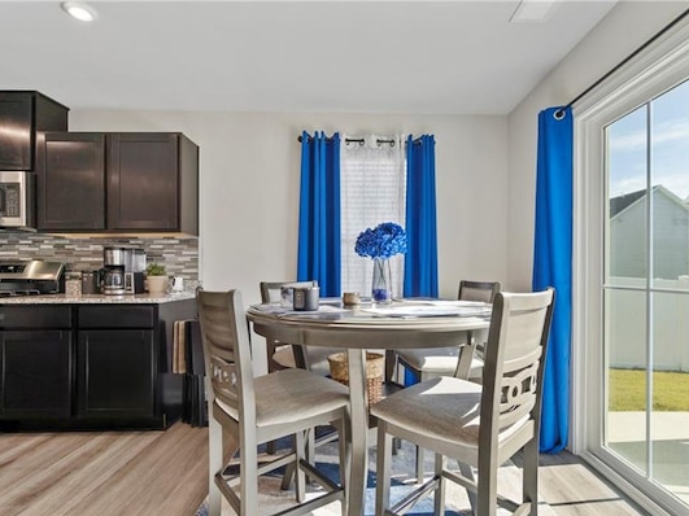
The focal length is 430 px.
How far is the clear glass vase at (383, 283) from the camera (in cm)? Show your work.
Edges: (382, 258), (382, 303)
True span: about 21.9 cm
Span in pixels = 303 - 258 = 45 px
Depth = focal length * true span / span in pixels = 430 * 21.9 / 45 = 209.3 cm
